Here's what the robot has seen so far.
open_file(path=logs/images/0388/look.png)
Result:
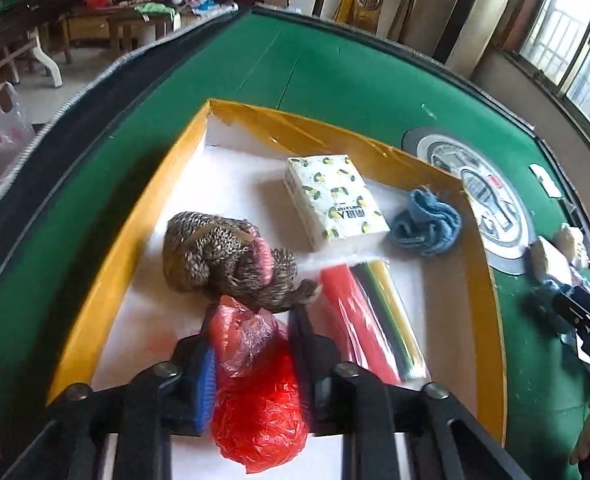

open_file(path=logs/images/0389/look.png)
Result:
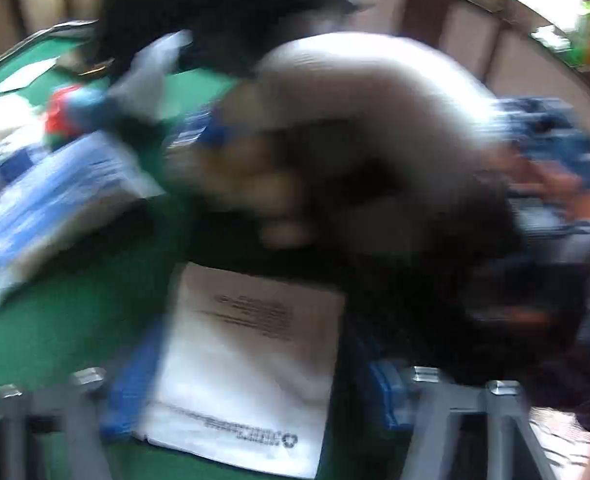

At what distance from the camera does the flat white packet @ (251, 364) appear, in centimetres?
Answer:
The flat white packet @ (251, 364) sits about 11.1 centimeters away.
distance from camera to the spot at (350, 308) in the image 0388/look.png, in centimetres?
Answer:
The depth is 15.2 centimeters.
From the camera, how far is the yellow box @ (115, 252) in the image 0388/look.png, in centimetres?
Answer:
Approximately 12.7 centimeters.
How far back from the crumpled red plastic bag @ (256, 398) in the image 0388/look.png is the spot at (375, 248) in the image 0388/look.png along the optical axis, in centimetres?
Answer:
It's 10.8 centimeters deeper.
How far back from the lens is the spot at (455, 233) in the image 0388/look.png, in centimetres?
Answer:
The camera is 19.3 centimeters from the spot at (455, 233) in the image 0388/look.png.
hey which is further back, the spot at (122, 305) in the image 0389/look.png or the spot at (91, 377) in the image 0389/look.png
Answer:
The spot at (122, 305) in the image 0389/look.png sits farther back.
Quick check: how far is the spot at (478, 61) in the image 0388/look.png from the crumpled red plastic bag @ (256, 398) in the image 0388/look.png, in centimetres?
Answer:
The distance is about 238.5 centimeters.
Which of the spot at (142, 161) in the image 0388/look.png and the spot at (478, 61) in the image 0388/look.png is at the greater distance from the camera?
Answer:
The spot at (478, 61) in the image 0388/look.png is deeper.
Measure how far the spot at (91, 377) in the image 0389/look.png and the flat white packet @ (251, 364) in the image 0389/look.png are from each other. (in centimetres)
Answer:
Somewhere around 6.1 centimeters.
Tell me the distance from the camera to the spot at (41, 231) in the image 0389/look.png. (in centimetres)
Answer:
Roughly 11.7 centimeters from the viewpoint.
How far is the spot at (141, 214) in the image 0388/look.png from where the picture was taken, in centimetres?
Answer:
Its depth is about 14.8 centimeters.
